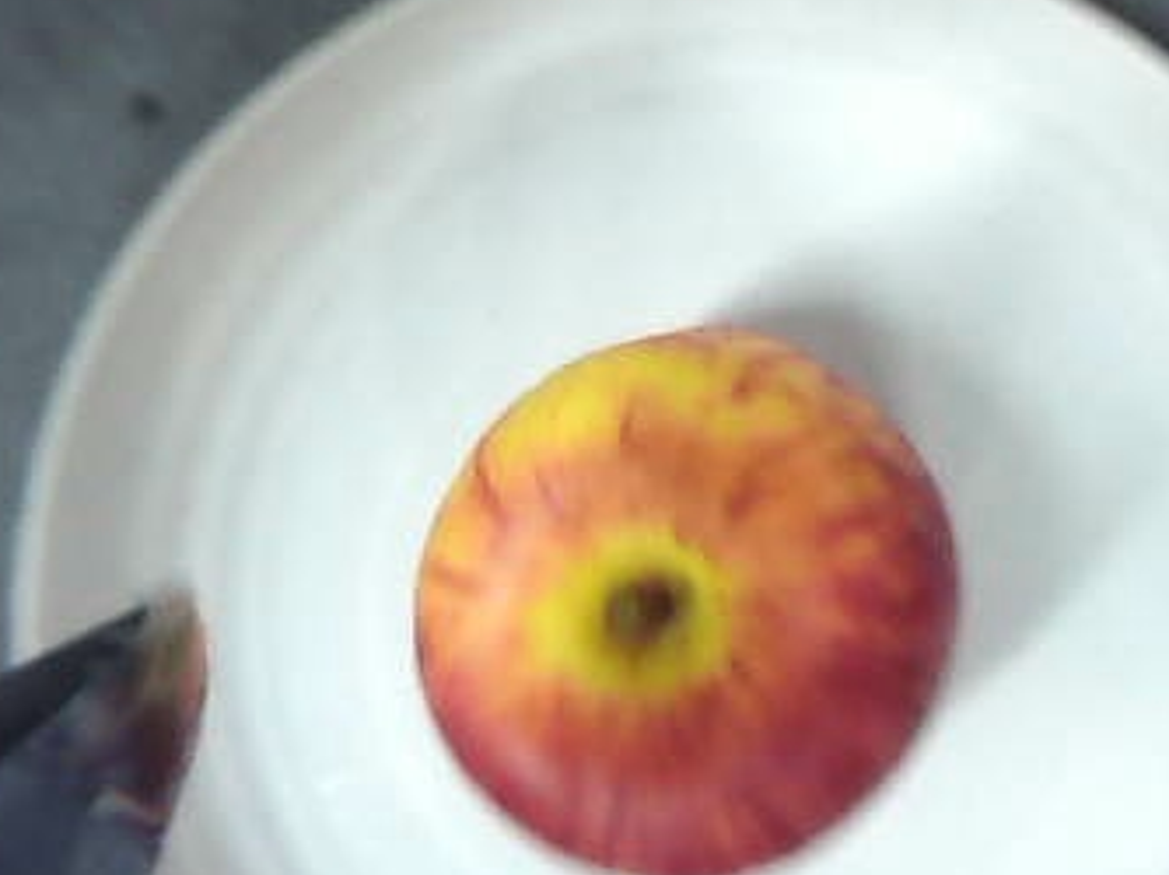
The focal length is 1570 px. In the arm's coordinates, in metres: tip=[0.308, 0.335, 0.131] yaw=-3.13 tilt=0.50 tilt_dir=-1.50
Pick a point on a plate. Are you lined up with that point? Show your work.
Plate: pixel (838, 134)
Where the gripper would land: (766, 614)
Gap right in the picture ≈ 0.010 m
Gap up in the picture ≈ 0.070 m
Picture right, in the arm's axes = (cos(yaw), sin(yaw)) = (cos(-3.13), sin(-3.13)) = (-1.000, -0.012)
Picture up, in the arm's axes = (-sin(yaw), cos(yaw)) = (0.012, -1.000)
Move = gap right × picture right + gap up × picture up = 0.010 × (-1.000, -0.012) + 0.070 × (0.012, -1.000) = (-0.009, -0.070) m
New position = tip + move = (0.308, 0.335) + (-0.009, -0.070) = (0.299, 0.265) m
Distance to move = √((-0.009)² + (-0.070)²) = 0.071 m
Lined up (within 0.02 m)? 0.071 ≥ 0.02, so no
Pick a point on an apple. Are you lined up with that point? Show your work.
Apple: pixel (687, 596)
Where the gripper would land: (766, 614)
Gap right in the picture ≈ -0.009 m
Gap up in the picture ≈ 0.002 m
Picture right, in the arm's axes = (cos(yaw), sin(yaw)) = (cos(-3.13), sin(-3.13)) = (-1.000, -0.012)
Picture up, in the arm's axes = (-sin(yaw), cos(yaw)) = (0.012, -1.000)
Move = gap right × picture right + gap up × picture up = -0.009 × (-1.000, -0.012) + 0.002 × (0.012, -1.000) = (0.009, -0.002) m
New position = tip + move = (0.308, 0.335) + (0.009, -0.002) = (0.317, 0.333) m
Distance to move = √(0.009² + (-0.002)²) = 0.009 m
Lined up (within 0.02 m)? 0.009 < 0.02, so yes
